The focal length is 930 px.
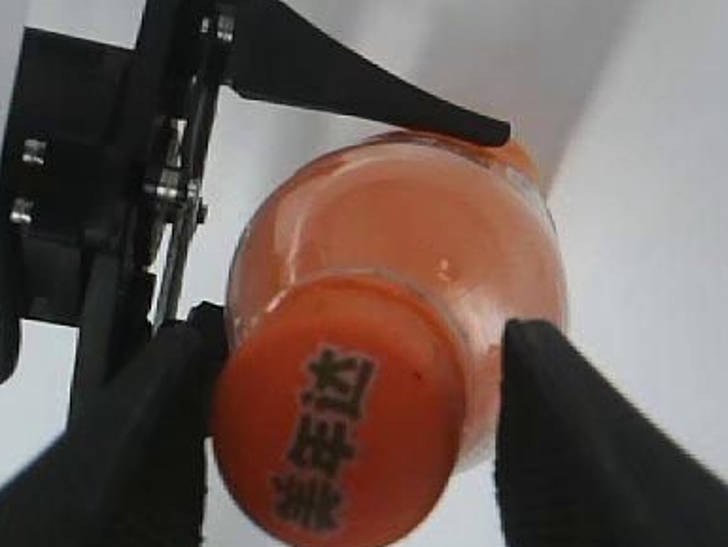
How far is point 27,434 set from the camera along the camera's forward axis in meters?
0.39

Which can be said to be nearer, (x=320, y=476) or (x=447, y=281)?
(x=320, y=476)

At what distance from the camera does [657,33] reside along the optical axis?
1.019ft

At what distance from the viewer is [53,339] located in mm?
380

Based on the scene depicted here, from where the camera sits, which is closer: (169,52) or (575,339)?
(169,52)

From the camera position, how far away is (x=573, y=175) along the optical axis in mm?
326

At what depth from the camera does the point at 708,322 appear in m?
0.33

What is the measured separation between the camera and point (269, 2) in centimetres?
20.2

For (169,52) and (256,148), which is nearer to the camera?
(169,52)

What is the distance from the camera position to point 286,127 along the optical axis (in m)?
0.34

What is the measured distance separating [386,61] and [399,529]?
0.24 metres

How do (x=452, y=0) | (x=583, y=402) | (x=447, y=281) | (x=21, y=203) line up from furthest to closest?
(x=452, y=0) → (x=21, y=203) → (x=447, y=281) → (x=583, y=402)

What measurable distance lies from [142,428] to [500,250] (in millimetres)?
76

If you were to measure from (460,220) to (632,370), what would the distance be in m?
0.21

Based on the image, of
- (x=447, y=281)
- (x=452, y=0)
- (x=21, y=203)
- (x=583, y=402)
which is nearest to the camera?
(x=583, y=402)

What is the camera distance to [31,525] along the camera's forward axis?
78mm

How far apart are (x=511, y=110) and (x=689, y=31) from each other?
0.06 m

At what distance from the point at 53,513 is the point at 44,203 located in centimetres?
11.9

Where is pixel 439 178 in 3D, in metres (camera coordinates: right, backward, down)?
(0.013, -0.155, -0.016)

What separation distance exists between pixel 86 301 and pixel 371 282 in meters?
0.11

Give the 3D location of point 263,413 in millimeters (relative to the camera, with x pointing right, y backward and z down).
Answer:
(-12, -110, 16)

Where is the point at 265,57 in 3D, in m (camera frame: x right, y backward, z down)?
(-0.022, -0.207, -0.049)

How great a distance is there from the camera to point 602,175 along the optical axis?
32.4 cm
